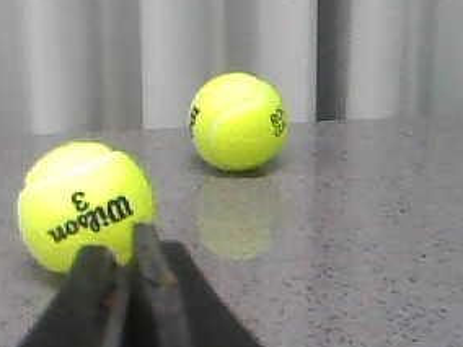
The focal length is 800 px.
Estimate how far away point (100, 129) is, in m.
0.70
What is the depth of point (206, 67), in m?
0.68
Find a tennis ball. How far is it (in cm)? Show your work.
Pixel: (85, 206)
Endpoints: (16, 215), (153, 195)
Apparent size = √((153 - 16)² + (215 - 195)²) = 138 px
Physical size ≈ 6.8 cm
Distance from the camera = focal length × physical size / apparent size = 800 × 6.8 / 138 = 39.4 cm
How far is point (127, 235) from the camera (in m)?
0.38
